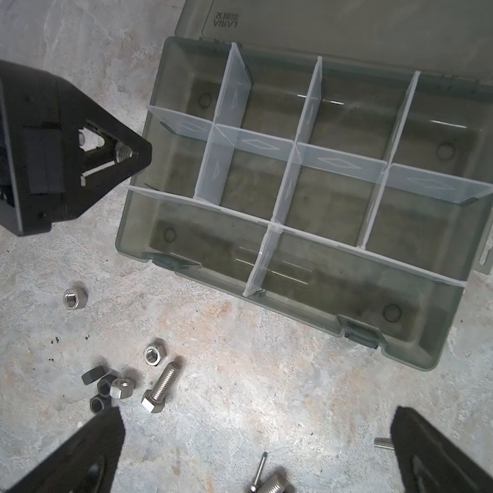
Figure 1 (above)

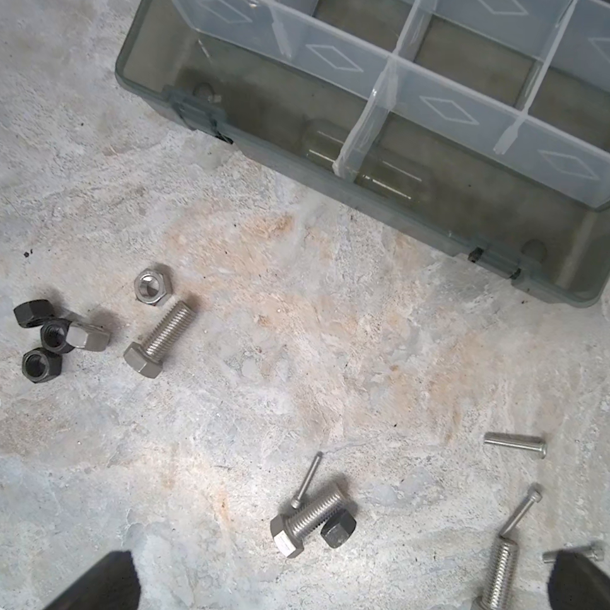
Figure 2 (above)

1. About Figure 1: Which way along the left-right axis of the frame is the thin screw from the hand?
left
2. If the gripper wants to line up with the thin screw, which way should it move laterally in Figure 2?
right
